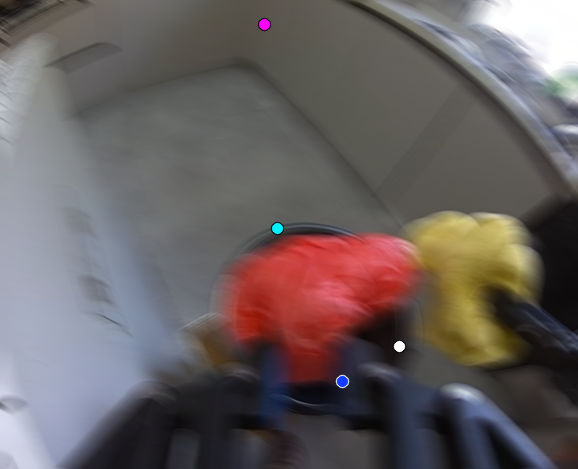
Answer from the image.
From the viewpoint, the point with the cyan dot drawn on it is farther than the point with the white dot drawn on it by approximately 82 centimeters.
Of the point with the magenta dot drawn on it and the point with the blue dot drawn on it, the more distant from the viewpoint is the point with the magenta dot drawn on it.
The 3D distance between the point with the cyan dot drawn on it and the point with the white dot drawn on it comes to 85 centimeters.
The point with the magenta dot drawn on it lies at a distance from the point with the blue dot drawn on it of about 171 centimeters.
